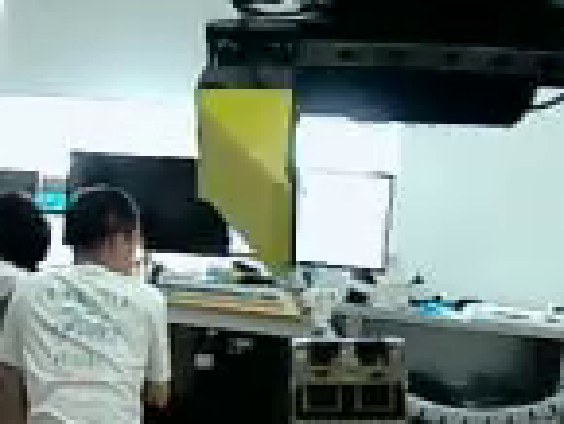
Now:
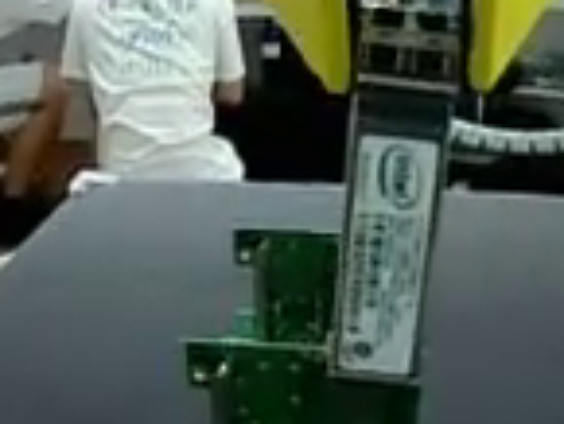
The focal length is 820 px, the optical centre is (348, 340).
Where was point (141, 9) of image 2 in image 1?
[78, 301]
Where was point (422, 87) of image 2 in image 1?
moved
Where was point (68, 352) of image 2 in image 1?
out of view
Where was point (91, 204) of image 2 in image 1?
out of view
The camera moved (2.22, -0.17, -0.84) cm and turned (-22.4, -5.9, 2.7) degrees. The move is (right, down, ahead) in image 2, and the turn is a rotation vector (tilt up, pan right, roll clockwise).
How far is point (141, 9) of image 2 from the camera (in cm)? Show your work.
Match in image 1: (78, 301)
Lens distortion: too large to triangulate
Estimated depth ≈ 168.1 cm
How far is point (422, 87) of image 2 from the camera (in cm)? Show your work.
Match in image 1: it moved, so can't triangulate
Estimated depth ≈ 12.6 cm
